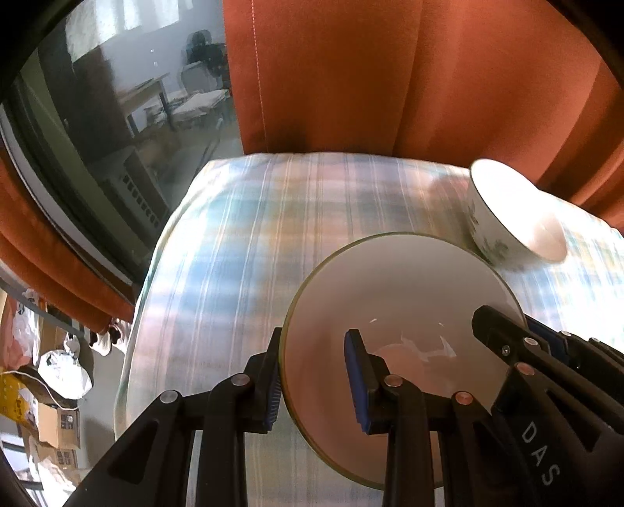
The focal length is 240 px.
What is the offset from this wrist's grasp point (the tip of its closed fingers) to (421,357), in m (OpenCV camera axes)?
(0.069, 0.020, 0.006)

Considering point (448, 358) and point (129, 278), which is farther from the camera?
point (129, 278)

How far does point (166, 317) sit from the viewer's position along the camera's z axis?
0.553 feet

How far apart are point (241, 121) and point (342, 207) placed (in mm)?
177

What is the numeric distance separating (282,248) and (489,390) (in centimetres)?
18.4

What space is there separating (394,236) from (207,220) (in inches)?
7.07

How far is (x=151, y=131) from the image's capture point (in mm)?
1371

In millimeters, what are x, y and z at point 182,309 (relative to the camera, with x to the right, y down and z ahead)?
(-107, 30, 173)

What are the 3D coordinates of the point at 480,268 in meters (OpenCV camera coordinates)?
(0.090, -0.002, 0.108)

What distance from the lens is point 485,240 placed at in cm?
16.0

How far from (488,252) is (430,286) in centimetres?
9.4

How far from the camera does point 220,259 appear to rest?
19.6cm

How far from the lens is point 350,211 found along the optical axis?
0.221m

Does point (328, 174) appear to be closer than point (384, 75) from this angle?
No

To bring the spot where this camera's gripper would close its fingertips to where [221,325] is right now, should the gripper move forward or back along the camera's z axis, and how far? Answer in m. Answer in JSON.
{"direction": "forward", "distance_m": 0.037}

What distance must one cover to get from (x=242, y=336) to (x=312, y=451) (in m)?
0.095

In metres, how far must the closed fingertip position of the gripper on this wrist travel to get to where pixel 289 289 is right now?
0.059

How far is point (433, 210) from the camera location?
0.226 metres

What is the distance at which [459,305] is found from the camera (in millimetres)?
120

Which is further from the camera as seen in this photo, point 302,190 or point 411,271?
point 302,190

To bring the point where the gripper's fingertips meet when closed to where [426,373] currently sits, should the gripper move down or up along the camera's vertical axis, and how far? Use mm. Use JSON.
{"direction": "down", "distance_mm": 30}

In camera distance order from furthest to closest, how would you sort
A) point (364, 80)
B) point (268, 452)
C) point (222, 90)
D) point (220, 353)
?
1. point (222, 90)
2. point (364, 80)
3. point (220, 353)
4. point (268, 452)

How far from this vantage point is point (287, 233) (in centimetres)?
20.9

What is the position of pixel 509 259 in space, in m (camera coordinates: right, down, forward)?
(0.157, -0.011, 0.145)

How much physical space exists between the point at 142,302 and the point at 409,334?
0.219 m

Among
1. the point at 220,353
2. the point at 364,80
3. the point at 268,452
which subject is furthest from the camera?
the point at 364,80

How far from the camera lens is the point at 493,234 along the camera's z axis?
5.70 inches
